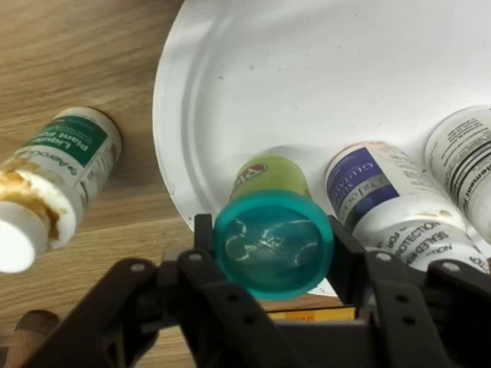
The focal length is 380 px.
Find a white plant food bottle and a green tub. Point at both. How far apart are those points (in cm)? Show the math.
White plant food bottle: pixel (67, 147), depth ≈ 16.9 cm
Green tub: pixel (272, 179), depth ≈ 16.0 cm
Difference across the image ≈ 9.1 cm
Depth difference = 16.9 - 16.0 = 0.9 cm
Straight-line distance = √(difference across the image² + depth difference²) = √(9.1² + 0.9²) = 9.1 cm
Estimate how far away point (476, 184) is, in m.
0.157
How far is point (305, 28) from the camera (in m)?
0.176
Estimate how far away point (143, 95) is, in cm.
20.3
